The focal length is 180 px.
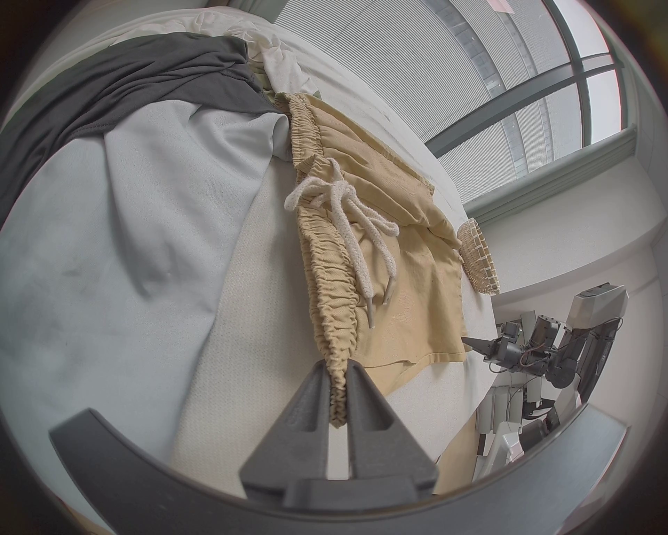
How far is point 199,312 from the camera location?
8.7cm

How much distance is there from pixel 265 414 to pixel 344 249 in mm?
120

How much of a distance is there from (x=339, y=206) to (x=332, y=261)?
0.037 m

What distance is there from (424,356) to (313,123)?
0.317 meters

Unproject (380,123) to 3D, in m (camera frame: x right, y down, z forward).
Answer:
(0.134, -0.414, 0.421)

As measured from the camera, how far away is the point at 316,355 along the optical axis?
130 mm

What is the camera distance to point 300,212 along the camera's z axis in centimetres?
12.1

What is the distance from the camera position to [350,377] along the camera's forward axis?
70mm

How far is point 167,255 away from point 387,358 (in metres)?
0.200

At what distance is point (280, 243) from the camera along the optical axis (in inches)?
5.61

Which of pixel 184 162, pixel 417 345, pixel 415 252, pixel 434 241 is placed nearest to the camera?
pixel 184 162

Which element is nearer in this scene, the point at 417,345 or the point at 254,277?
the point at 254,277

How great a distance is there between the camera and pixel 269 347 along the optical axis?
0.112m

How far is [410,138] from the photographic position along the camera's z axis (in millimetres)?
682

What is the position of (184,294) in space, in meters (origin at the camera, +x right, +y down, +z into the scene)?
(-0.083, 0.014, 0.082)

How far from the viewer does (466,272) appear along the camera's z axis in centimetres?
47.3

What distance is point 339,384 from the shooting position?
69mm

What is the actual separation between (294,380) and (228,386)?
4.6cm

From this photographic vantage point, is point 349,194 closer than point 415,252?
Yes

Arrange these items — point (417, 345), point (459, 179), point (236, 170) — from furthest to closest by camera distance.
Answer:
1. point (459, 179)
2. point (417, 345)
3. point (236, 170)

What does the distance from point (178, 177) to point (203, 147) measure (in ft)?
0.136

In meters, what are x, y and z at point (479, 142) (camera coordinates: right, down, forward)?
(1.109, -0.953, 0.950)

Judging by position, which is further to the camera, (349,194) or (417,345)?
(417,345)
